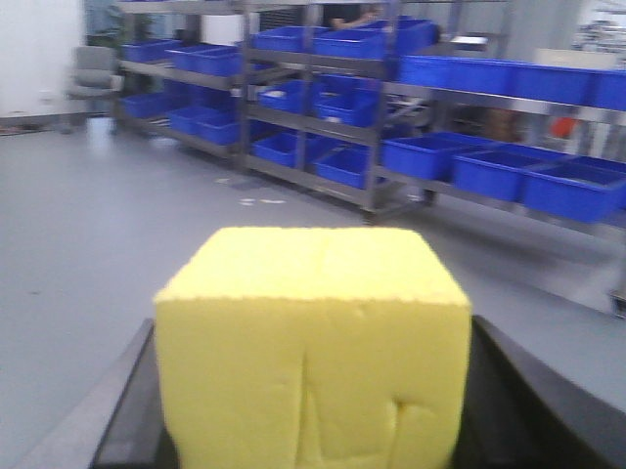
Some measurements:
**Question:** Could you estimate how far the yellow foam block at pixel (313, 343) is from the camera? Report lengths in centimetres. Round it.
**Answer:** 8 centimeters

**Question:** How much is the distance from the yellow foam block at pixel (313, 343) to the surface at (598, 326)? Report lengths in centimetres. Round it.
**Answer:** 227 centimeters

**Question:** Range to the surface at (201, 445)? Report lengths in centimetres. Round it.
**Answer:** 9 centimeters

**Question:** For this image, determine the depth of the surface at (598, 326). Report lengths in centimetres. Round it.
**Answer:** 199 centimeters

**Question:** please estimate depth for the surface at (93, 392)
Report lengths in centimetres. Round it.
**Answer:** 9 centimeters

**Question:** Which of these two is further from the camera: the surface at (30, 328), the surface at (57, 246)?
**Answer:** the surface at (57, 246)

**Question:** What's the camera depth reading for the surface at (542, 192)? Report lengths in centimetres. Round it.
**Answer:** 209 centimeters

